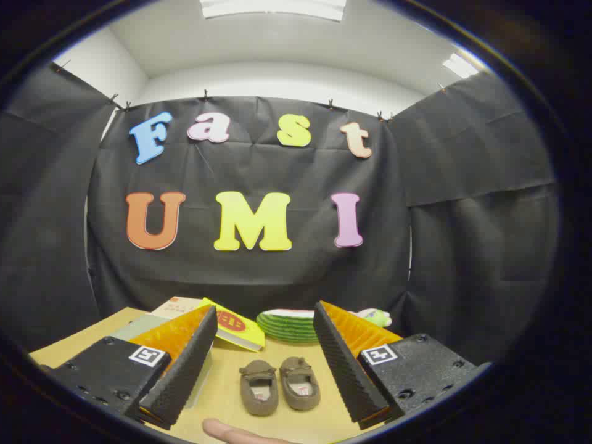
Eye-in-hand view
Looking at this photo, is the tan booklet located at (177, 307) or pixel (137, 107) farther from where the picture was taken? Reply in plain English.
Pixel (137, 107).
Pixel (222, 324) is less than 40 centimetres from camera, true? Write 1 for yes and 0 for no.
0
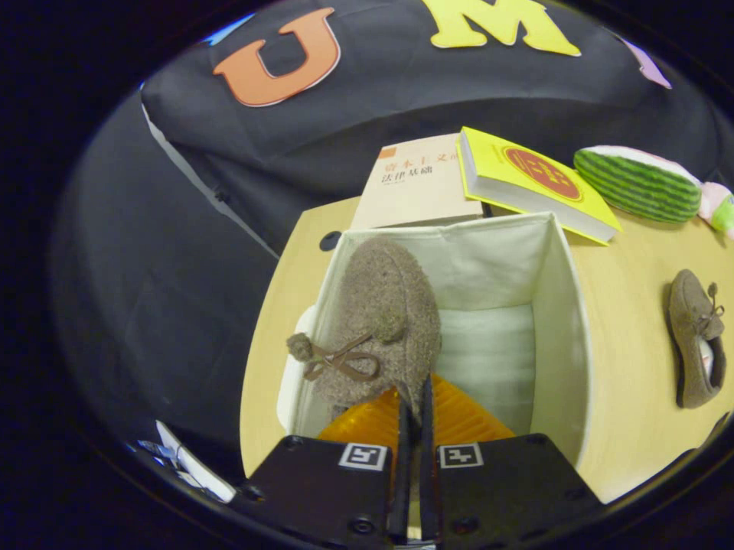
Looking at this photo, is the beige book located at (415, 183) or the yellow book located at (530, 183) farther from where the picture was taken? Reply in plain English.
The beige book.
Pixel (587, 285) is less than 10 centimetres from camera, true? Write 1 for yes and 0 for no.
0
